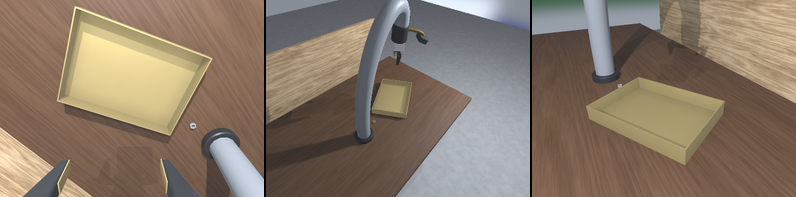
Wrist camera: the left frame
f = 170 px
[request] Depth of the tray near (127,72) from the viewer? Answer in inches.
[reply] About 14.7 in
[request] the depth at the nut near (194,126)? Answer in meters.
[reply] About 0.428 m
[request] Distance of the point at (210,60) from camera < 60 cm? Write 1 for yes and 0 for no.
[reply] 1
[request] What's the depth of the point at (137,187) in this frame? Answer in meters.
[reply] About 0.527 m
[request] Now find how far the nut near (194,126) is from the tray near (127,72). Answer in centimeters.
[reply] About 21.2 cm
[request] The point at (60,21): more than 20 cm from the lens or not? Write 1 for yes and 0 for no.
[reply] 1
